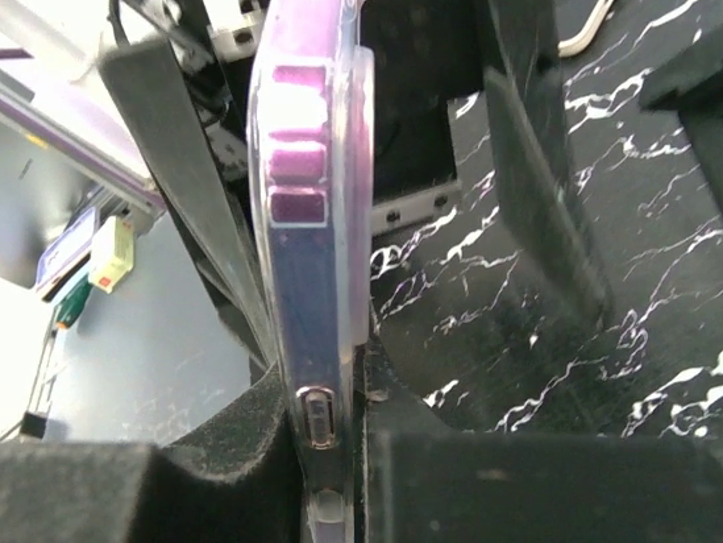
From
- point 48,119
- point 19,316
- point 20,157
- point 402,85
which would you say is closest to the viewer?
point 402,85

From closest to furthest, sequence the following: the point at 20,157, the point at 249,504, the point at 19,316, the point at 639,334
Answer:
the point at 249,504
the point at 639,334
the point at 20,157
the point at 19,316

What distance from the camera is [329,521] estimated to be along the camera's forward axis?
0.10 m

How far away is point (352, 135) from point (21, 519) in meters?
0.05

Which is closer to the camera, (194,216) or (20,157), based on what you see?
(194,216)

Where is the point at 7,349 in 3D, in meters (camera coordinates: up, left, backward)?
(-0.139, 0.629, -1.008)

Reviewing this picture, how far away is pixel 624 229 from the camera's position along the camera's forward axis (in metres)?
0.32

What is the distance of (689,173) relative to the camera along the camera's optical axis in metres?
0.31

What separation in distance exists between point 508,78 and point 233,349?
409 mm

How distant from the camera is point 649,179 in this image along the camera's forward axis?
327 mm

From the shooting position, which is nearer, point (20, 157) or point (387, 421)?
point (387, 421)

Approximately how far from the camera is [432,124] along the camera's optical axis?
0.696ft

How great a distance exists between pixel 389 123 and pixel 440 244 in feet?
0.73

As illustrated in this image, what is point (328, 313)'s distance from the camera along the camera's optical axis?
0.08 m

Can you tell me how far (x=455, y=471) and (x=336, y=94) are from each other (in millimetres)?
43

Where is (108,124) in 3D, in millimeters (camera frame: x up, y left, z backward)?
(204, 352, -796)

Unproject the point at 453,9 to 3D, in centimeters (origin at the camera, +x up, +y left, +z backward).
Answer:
(8.4, -2.9, -18.3)

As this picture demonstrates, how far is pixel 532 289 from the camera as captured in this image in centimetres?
34.2

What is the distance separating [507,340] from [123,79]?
25.2 cm

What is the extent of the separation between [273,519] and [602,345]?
28.2 centimetres

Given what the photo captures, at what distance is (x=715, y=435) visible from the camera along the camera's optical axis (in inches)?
9.52

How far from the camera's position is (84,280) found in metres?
0.86

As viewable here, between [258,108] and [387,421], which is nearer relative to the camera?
[258,108]
